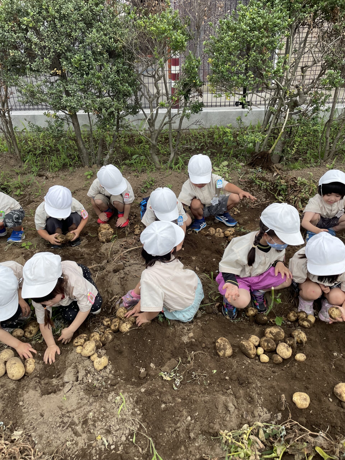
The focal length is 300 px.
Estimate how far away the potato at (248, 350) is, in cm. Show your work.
Opposite edges: (241, 341), (255, 355)
Real size ≈ 16.5 cm
Apparent size = sqrt((255 - 241)^2 + (355 - 341)^2) = 20 px
Depth = focal length * real size / apparent size = 300 * 16.5 / 20 = 247.5 cm
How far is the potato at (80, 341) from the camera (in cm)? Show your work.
Opposite edges: (85, 333), (75, 346)
Real size ≈ 13.8 cm
Apparent size = sqrt((85 - 75)^2 + (346 - 333)^2) = 16 px
Depth = focal length * real size / apparent size = 300 * 13.8 / 16 = 258.8 cm
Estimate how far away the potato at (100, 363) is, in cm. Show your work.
Opposite edges: (102, 356), (102, 369)
Real size ≈ 10.7 cm
Apparent size = 369 - 356 = 13 px
Depth = focal length * real size / apparent size = 300 * 10.7 / 13 = 246.9 cm
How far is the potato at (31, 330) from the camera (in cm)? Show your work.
Opposite edges: (31, 321), (31, 337)
Real size ≈ 15.0 cm
Apparent size = 337 - 321 = 16 px
Depth = focal length * real size / apparent size = 300 * 15.0 / 16 = 281.2 cm
